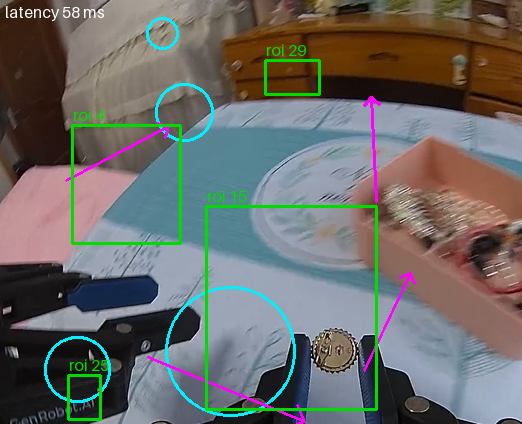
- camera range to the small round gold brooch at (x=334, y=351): 4.2 inches
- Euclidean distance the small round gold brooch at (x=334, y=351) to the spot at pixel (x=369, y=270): 4.9 inches
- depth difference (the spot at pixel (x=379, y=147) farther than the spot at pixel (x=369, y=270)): 5.0 inches
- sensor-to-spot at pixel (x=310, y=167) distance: 13.5 inches
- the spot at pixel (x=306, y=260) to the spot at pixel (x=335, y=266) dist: 1.0 inches
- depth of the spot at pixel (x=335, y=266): 9.0 inches
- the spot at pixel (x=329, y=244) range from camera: 9.8 inches
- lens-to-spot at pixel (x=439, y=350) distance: 6.1 inches
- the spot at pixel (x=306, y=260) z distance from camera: 9.6 inches
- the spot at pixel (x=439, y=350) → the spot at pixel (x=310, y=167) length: 9.4 inches
